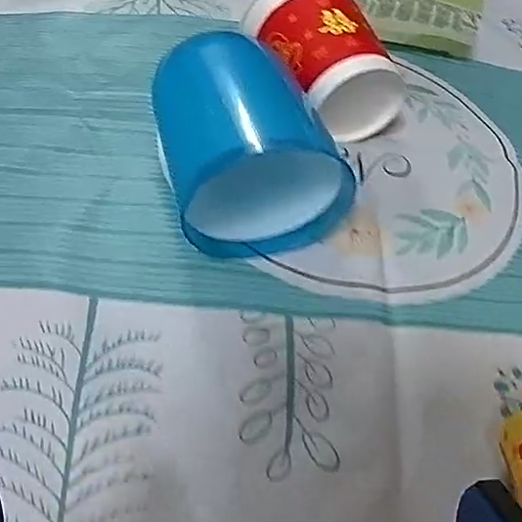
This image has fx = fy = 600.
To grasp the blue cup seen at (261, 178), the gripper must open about 7 cm.
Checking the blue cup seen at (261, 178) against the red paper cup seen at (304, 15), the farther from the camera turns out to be the red paper cup.
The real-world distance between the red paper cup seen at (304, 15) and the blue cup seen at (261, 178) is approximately 11 cm.
